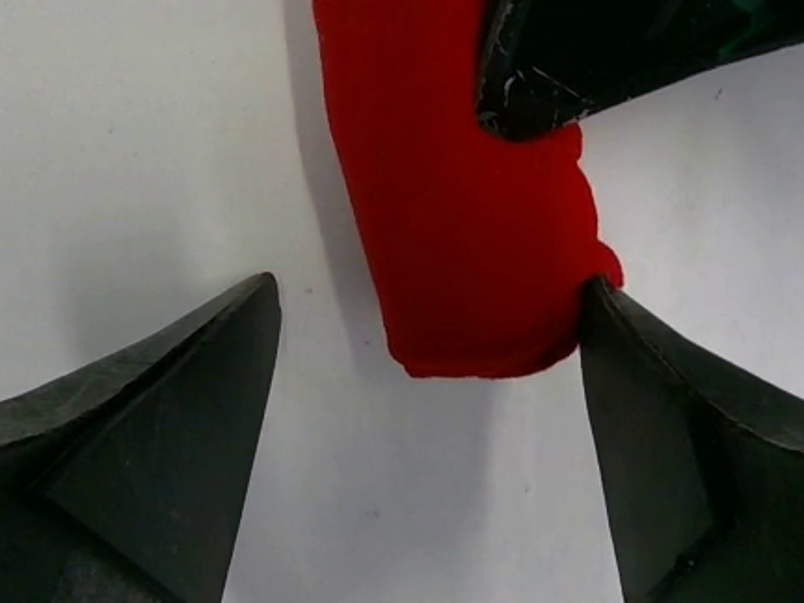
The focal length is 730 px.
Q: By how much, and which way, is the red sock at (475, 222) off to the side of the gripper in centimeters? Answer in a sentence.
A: The TCP must translate sideways to align with the red sock, by 1.0 centimetres right.
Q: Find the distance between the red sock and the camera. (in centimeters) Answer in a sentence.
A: The distance from the camera to the red sock is 13.6 centimetres.
